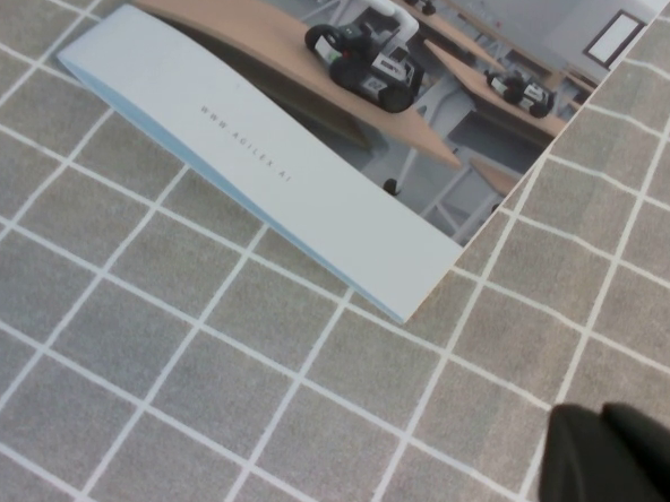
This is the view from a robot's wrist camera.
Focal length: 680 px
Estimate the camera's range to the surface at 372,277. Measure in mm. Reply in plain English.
Maybe 296 millimeters.
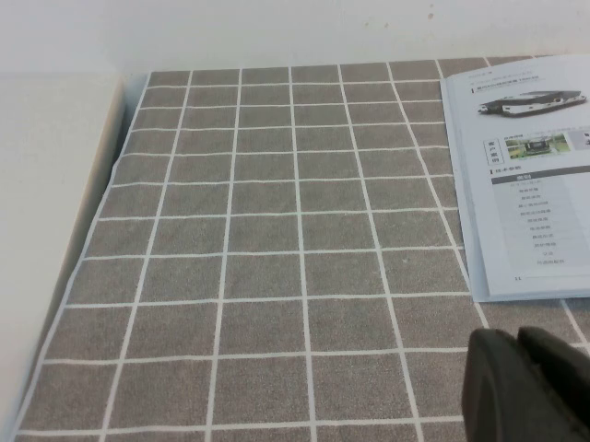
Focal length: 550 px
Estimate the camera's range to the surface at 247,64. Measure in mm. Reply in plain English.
Maybe 582 millimeters.
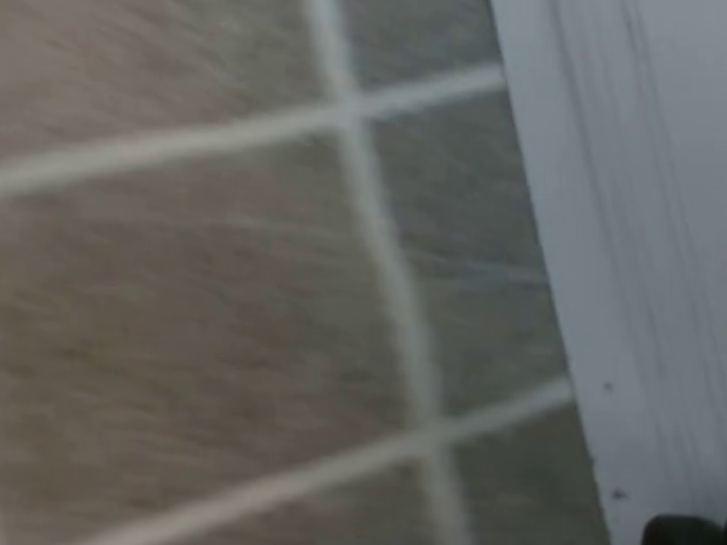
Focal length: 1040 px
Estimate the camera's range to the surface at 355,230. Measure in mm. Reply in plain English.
Maybe 125 millimeters.
